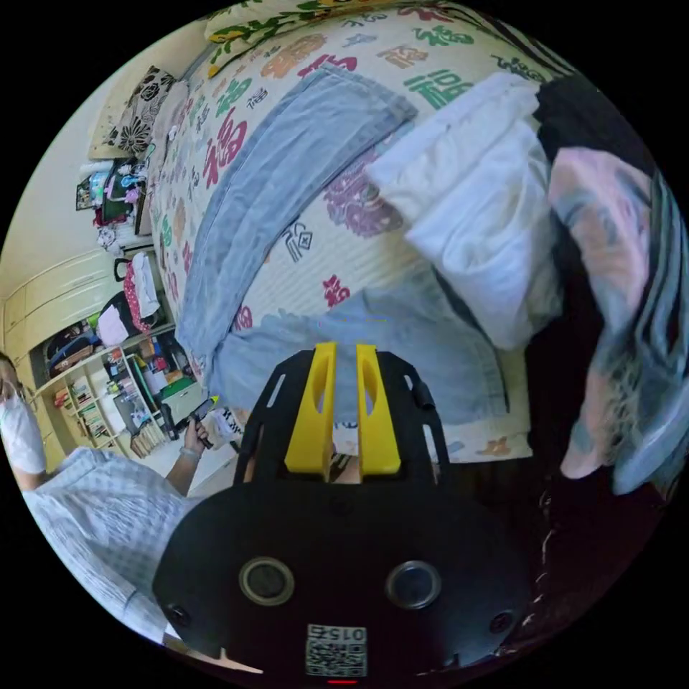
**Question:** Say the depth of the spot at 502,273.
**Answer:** ~102 millimeters

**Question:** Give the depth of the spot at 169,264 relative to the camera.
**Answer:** ~681 millimeters

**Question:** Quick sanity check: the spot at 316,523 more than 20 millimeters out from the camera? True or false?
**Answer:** true

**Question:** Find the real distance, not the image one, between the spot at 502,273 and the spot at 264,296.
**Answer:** ~391 millimeters

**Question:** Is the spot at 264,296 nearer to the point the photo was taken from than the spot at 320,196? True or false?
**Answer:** false

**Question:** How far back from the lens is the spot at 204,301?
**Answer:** ~560 millimeters

